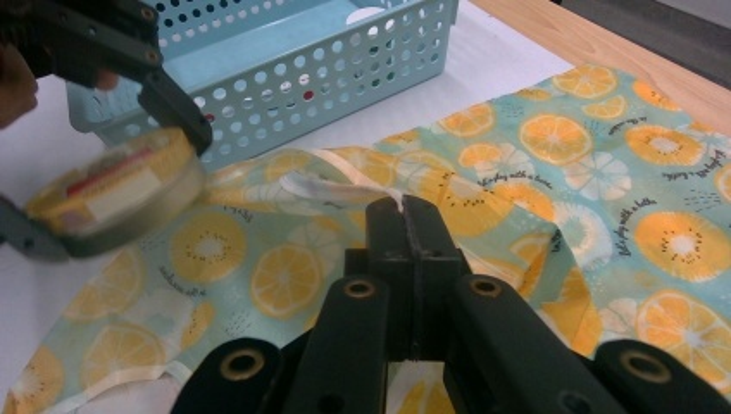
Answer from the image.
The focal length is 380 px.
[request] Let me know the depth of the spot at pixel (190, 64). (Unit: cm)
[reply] 39.4cm
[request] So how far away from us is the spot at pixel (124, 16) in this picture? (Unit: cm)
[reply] 17.2cm
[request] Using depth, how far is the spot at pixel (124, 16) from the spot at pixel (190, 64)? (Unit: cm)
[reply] 24.2cm
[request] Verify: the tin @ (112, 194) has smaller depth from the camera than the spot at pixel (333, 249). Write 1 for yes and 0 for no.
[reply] 1
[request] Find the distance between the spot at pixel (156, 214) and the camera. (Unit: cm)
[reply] 14.7cm
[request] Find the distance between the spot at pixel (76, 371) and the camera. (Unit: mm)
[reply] 216mm
